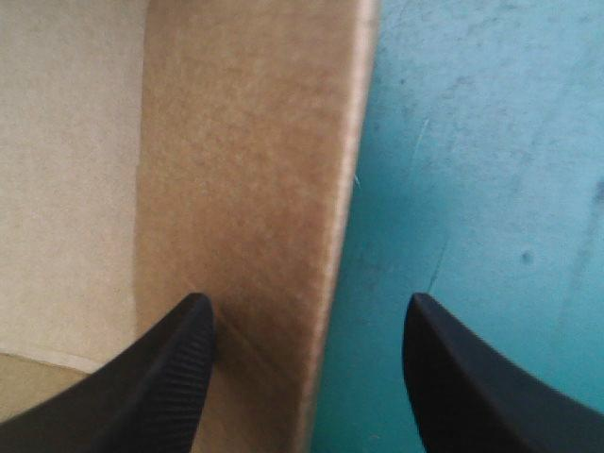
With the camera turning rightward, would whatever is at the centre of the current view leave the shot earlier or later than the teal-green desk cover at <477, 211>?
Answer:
Earlier
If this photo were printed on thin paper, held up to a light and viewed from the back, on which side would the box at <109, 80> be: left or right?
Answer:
Right
